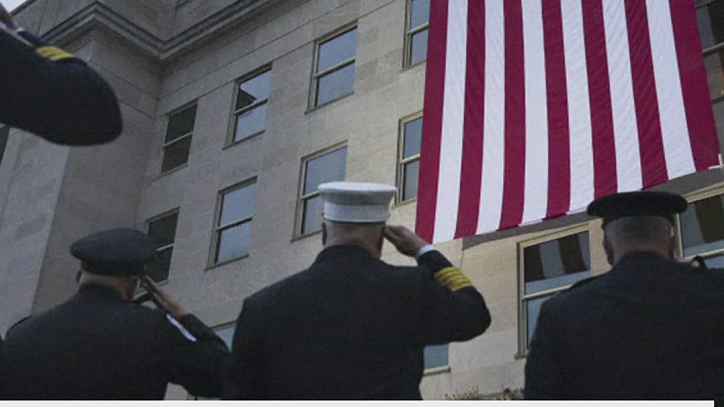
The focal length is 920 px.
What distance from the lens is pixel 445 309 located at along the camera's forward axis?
143 inches

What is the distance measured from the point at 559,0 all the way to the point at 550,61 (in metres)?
1.06

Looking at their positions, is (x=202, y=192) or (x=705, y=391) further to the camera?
(x=202, y=192)

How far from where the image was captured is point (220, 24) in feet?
77.9

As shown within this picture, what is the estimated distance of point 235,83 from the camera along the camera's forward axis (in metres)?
23.1

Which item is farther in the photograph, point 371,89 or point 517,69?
point 371,89

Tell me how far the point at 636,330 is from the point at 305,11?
1923cm

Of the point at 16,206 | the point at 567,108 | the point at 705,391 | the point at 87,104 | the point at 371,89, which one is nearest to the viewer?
the point at 87,104

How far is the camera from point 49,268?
71.6 feet

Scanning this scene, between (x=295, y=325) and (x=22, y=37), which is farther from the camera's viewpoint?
(x=295, y=325)

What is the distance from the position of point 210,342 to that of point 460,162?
9971mm

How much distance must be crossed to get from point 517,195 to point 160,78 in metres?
15.4

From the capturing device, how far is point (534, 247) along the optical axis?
1477 centimetres

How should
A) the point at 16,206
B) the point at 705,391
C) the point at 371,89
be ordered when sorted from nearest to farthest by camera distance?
the point at 705,391
the point at 371,89
the point at 16,206

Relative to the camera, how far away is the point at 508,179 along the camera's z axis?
12.9 metres

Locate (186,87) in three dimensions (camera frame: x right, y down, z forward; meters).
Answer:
(-4.71, -3.13, 24.53)

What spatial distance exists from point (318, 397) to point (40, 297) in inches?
765

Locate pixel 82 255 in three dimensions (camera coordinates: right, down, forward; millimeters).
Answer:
(-1241, 227, 4086)

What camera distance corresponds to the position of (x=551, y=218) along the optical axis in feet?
39.2

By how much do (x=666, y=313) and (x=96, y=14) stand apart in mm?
23026

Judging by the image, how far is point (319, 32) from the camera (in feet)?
70.2

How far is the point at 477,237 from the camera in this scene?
15.5 meters

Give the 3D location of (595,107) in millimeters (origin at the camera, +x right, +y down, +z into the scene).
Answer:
(3160, -1300, 12360)
